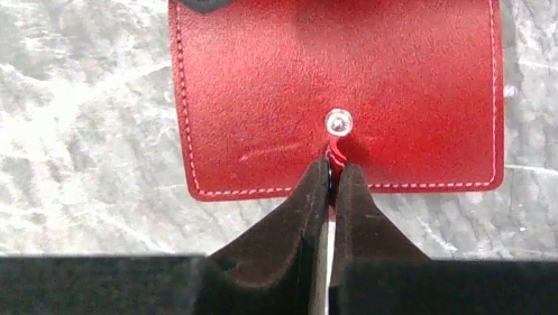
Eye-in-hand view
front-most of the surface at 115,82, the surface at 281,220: surface at 281,220
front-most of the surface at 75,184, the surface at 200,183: surface at 200,183
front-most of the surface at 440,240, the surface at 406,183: surface at 406,183
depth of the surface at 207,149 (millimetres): 164
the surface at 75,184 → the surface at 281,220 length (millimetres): 139
